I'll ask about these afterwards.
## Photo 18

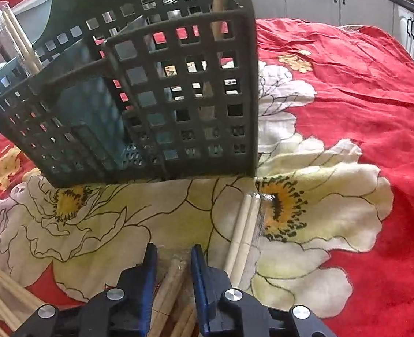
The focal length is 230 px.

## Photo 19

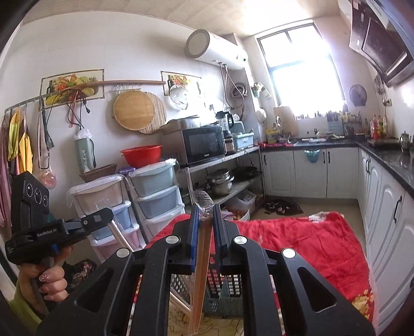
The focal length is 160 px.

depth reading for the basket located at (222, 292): 24.4cm
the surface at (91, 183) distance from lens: 70.0cm
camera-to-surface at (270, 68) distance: 203.6cm
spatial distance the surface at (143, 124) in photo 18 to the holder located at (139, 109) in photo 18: 1.0cm
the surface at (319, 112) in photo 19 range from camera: 170.3cm
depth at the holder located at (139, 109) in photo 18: 10.9cm
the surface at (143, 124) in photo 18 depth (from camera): 11.7cm
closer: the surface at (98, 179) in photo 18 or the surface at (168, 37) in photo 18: The surface at (168, 37) in photo 18
